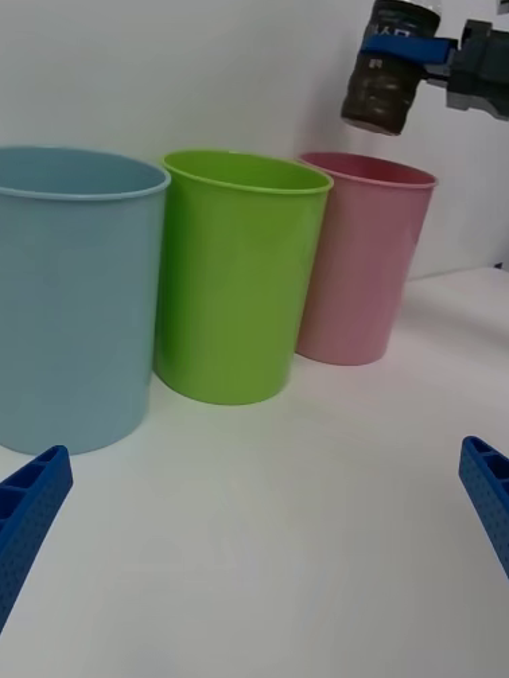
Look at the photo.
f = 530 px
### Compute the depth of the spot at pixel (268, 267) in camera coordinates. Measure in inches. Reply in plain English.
Its depth is about 17.6 inches.

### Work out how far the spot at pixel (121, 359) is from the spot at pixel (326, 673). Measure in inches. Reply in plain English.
About 9.8 inches, straight-line.

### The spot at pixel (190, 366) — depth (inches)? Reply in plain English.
The camera is 19.6 inches from the spot at pixel (190, 366).

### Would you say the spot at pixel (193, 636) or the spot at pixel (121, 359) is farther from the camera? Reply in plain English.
The spot at pixel (121, 359) is the farther one.

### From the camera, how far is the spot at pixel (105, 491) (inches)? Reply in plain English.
Roughly 15.5 inches.

